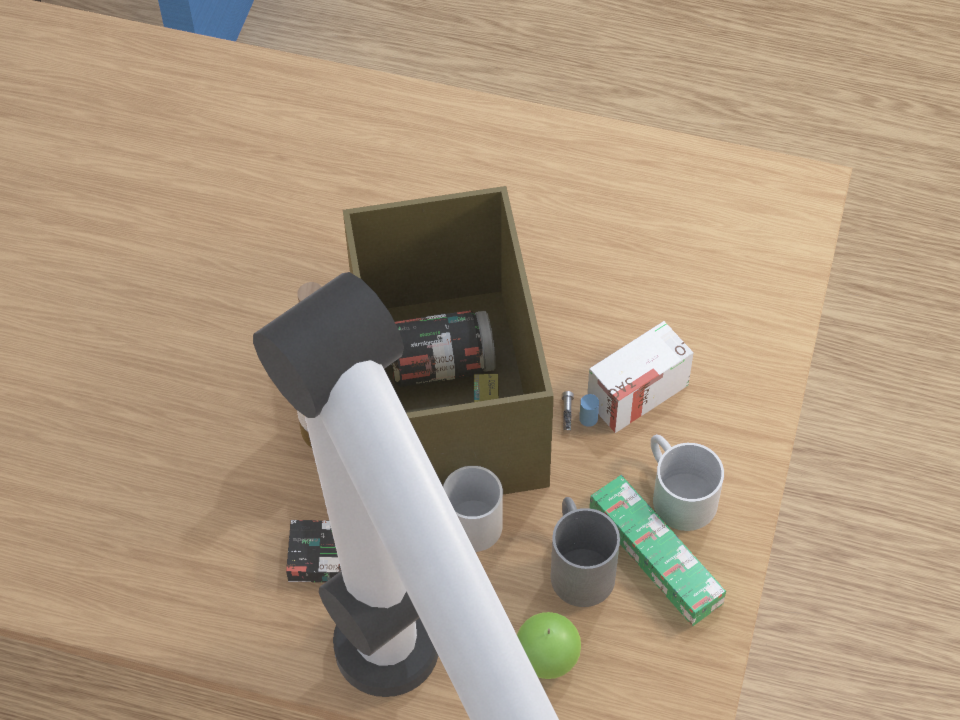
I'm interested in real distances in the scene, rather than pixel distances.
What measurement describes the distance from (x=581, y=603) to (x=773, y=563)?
1133mm

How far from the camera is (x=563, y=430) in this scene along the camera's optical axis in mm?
2430

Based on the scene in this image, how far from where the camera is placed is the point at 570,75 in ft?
12.94

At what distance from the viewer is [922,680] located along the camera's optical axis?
128.04 inches

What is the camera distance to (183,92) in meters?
2.73

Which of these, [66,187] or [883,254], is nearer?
[66,187]

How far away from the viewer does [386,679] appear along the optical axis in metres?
2.23

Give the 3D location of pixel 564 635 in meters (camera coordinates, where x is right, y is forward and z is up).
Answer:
(0.096, 2.222, -0.313)

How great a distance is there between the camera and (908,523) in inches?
134.08

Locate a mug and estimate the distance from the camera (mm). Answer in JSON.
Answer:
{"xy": [686, 484], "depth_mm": 2393}

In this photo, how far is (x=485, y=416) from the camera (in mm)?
2223

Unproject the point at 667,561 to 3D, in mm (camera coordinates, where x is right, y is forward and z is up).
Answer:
(221, 2301, -237)

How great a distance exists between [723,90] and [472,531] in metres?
1.84

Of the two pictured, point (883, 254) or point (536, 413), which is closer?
point (536, 413)

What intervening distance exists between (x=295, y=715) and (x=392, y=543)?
1.57 meters

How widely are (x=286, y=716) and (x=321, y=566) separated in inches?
38.95

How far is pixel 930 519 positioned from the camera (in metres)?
3.41

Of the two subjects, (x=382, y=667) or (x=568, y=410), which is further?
(x=568, y=410)
